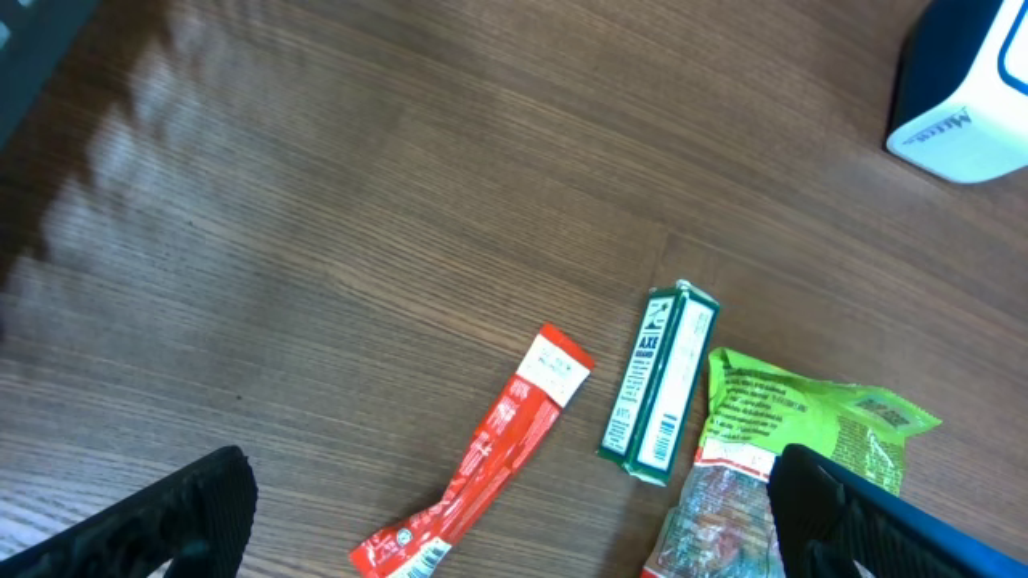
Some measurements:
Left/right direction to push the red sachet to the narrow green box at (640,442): right.
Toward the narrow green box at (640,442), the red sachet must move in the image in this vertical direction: up.
